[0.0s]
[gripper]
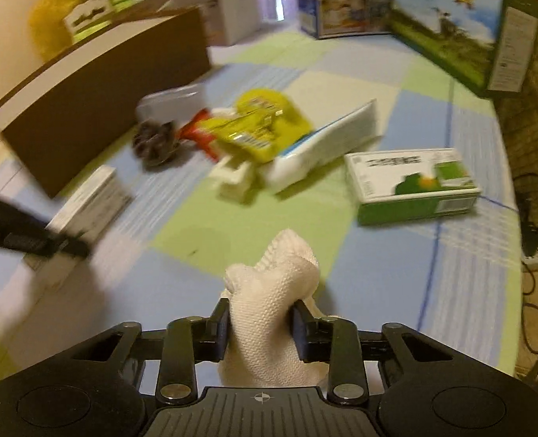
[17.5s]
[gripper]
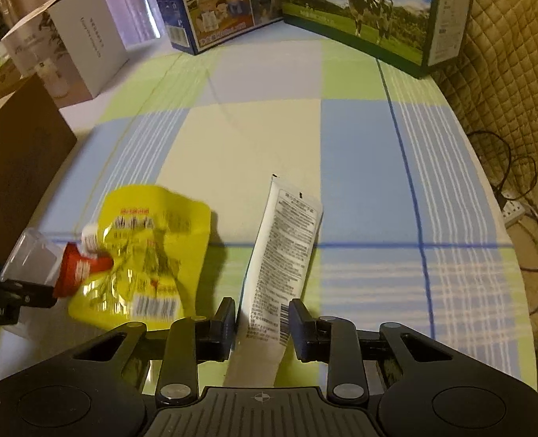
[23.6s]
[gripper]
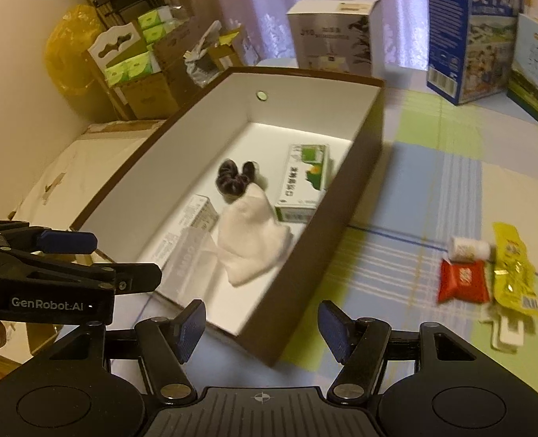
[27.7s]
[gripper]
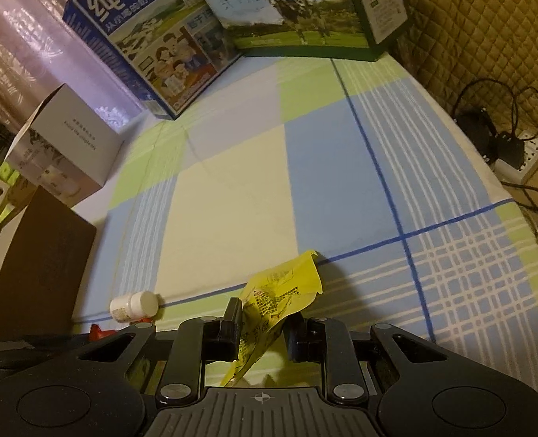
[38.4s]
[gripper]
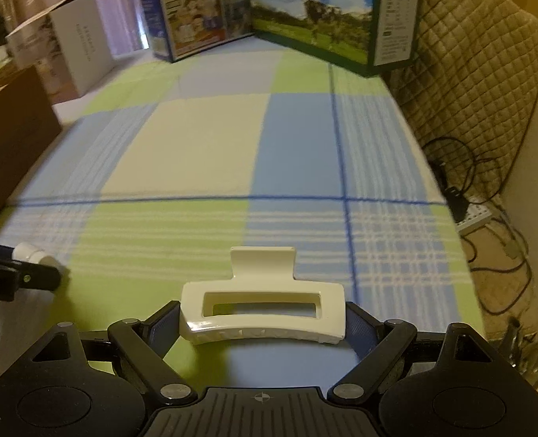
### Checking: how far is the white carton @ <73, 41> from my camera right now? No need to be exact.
35 cm.

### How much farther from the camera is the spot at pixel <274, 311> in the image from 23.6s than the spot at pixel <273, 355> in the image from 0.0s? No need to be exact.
10 cm.

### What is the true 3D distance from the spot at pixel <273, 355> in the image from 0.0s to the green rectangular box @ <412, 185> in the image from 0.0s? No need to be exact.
17 cm.

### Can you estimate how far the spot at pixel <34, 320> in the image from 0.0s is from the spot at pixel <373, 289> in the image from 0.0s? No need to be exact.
29 cm.

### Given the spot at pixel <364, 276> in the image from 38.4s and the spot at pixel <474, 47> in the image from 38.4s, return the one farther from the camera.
The spot at pixel <474, 47> in the image from 38.4s.

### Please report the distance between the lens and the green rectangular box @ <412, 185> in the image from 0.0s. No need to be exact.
21 cm.

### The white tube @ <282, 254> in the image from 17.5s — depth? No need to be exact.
16 cm.

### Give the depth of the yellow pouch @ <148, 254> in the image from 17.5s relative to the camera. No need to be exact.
17 cm.

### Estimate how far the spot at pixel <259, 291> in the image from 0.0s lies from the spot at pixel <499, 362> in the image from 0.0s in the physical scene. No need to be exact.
19 cm.

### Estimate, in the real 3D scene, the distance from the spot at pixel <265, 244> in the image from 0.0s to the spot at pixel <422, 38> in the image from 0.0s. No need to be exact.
49 cm.

